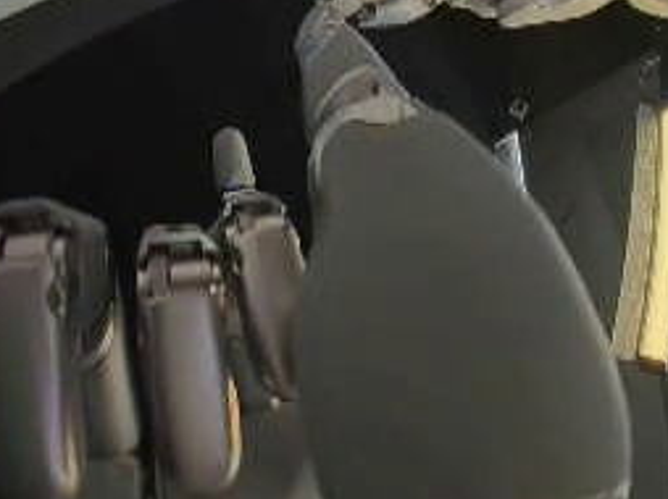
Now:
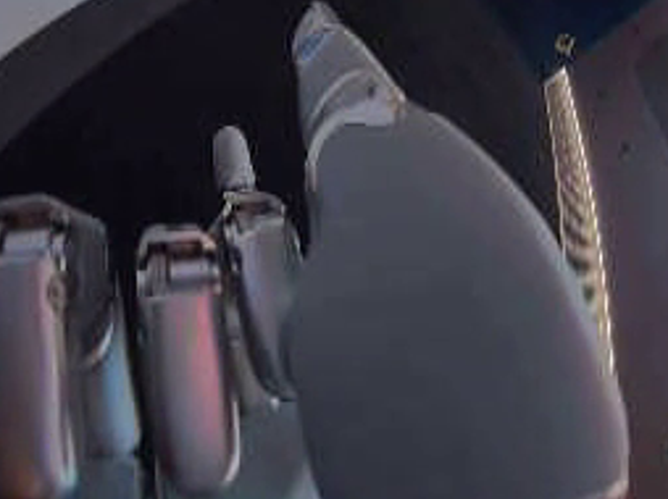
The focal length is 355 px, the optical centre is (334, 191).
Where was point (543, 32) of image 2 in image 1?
[496, 97]
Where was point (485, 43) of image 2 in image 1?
[438, 101]
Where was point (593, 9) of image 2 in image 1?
[547, 81]
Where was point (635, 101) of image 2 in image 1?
[579, 174]
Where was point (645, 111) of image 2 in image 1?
[589, 185]
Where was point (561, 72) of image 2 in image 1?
[513, 135]
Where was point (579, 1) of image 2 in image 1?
[535, 72]
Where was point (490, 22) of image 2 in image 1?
[446, 81]
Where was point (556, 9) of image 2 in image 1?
[511, 77]
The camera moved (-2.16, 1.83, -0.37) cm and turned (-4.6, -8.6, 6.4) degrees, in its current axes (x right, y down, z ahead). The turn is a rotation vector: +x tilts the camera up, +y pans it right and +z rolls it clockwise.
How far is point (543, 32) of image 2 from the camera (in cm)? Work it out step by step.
In image 1: (496, 97)
Lens distortion: too large to triangulate
Depth by eye ≈ 209.5 cm
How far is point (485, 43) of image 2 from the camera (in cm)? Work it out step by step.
In image 1: (438, 101)
Lens distortion: too large to triangulate
Depth by eye ≈ 183.3 cm
